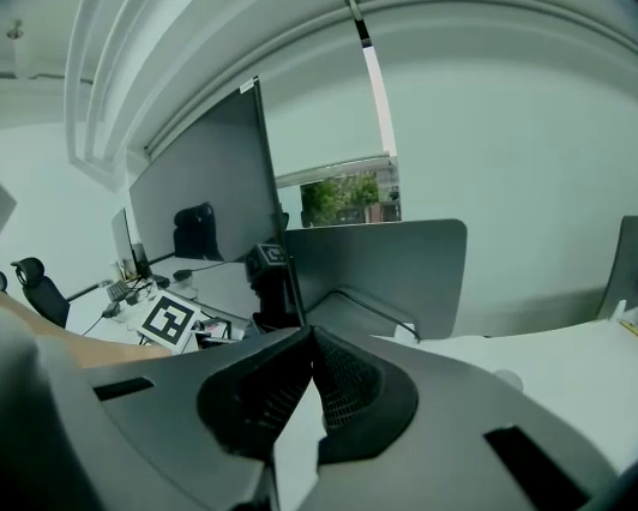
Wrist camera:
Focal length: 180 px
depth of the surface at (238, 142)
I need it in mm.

Approx. 189 mm.

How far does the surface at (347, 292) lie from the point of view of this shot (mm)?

Approx. 353 mm.

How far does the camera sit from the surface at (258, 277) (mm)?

Approx. 251 mm.

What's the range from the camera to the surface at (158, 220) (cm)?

Approx. 35.0 cm.

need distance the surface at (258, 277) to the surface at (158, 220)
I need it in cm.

Approx. 34.1 cm.

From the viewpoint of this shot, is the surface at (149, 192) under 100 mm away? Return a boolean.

False

